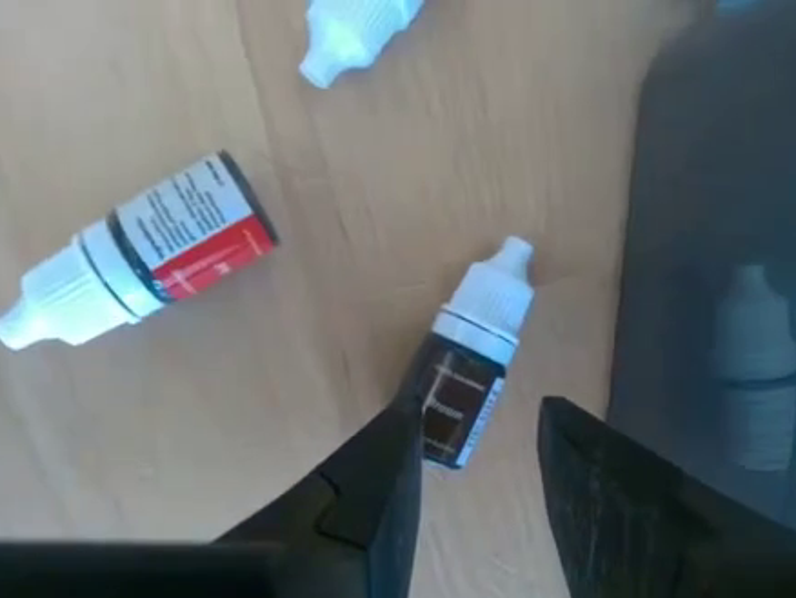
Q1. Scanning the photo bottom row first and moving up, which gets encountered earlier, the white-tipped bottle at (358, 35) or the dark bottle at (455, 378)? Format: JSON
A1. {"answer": "the dark bottle"}

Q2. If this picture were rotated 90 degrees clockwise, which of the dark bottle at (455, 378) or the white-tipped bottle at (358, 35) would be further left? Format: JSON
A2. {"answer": "the dark bottle"}

